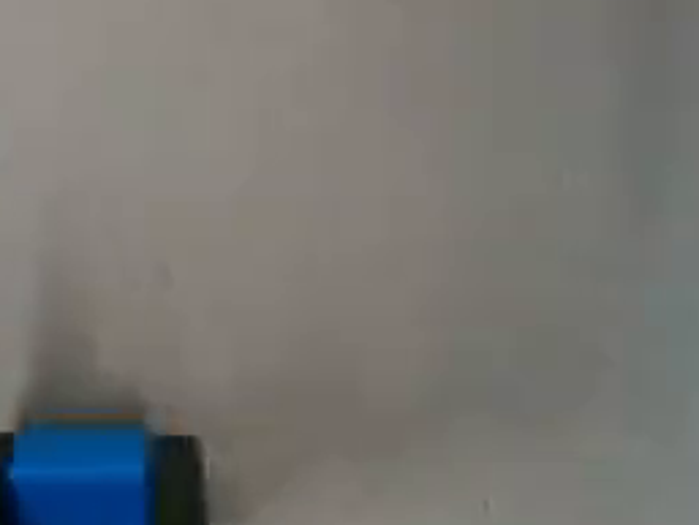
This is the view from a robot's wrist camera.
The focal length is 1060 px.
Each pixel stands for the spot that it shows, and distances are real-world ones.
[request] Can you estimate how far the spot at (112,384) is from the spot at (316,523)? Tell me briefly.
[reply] About 1.5 inches, straight-line.
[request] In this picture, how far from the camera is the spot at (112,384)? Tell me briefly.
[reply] Its depth is about 6.6 inches.
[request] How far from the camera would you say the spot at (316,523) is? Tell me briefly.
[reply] I'd say 7.0 inches.
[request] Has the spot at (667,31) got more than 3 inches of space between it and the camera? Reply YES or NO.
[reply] YES
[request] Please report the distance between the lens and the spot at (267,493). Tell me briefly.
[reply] About 6.9 inches.
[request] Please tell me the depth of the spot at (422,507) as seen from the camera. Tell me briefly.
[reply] It's 7.1 inches away.
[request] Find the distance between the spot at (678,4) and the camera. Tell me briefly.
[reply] Roughly 6.9 inches from the viewpoint.
